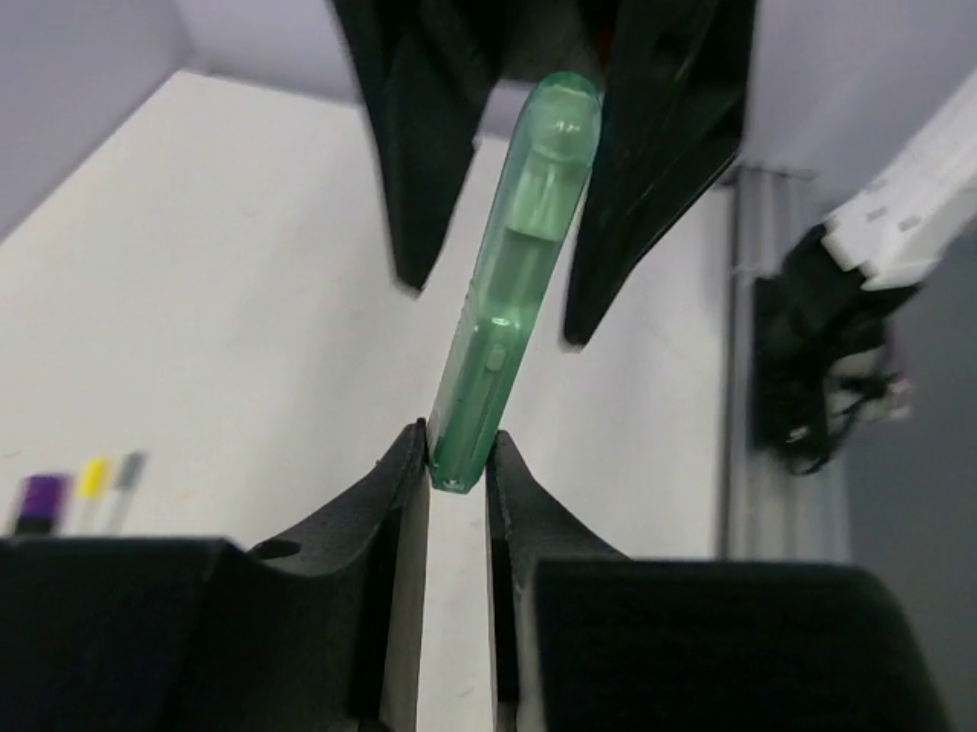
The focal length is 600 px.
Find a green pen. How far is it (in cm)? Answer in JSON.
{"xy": [512, 290], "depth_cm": 10.3}
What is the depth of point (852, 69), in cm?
61.0
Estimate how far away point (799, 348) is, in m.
0.50
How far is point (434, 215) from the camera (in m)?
0.19
